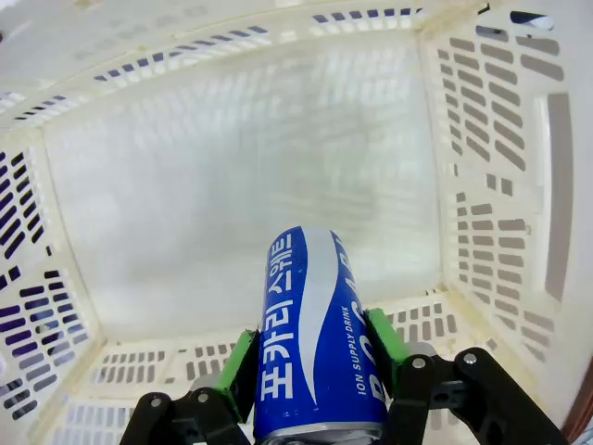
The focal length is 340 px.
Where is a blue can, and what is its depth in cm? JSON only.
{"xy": [320, 394], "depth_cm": 9.3}
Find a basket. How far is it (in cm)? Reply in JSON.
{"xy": [182, 130], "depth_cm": 24.9}
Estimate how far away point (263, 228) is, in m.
0.276
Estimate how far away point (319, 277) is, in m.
0.145
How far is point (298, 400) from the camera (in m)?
0.093
